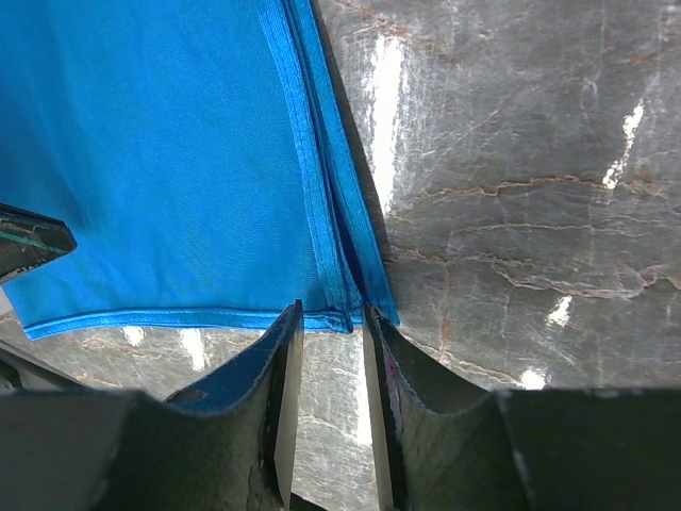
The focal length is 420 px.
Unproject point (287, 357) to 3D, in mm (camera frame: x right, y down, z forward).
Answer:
(-12, 23, 97)

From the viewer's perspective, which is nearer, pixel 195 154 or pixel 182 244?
pixel 195 154

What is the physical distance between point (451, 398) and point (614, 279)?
76 millimetres

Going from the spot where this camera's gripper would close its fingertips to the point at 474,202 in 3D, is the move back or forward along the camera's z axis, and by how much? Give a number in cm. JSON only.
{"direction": "back", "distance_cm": 2.6}

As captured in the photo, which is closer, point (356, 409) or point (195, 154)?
point (195, 154)

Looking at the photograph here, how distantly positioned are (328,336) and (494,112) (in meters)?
0.107

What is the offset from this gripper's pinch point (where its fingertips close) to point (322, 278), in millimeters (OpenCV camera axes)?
(-4, -13, 2)

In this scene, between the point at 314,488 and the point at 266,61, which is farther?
the point at 314,488

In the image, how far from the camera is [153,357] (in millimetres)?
250

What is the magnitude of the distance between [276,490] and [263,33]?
0.124 m

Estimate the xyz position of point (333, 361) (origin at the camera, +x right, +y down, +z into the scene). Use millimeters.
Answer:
(-2, 45, 180)

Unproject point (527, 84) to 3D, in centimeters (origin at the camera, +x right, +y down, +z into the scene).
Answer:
(4.8, -4.3, 10.4)

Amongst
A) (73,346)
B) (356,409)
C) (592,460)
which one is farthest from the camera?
(73,346)

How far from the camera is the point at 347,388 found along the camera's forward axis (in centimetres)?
18.4

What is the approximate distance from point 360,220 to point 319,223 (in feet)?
0.045

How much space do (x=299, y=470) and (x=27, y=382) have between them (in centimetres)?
29.7

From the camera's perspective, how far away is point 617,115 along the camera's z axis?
0.099m

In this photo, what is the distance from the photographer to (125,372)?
0.910 feet

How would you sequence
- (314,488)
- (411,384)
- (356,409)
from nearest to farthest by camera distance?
(411,384), (356,409), (314,488)

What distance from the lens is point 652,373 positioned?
0.121m

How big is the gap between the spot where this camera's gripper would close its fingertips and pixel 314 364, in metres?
0.048

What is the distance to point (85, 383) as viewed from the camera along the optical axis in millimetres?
317

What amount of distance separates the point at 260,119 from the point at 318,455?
16.9 cm

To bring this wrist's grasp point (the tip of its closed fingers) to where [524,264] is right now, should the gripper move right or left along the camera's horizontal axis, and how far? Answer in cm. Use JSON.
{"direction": "right", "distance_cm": 5.8}

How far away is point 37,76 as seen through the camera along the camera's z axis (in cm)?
18.5

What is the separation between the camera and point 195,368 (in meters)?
0.235

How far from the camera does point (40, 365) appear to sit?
34.3 cm
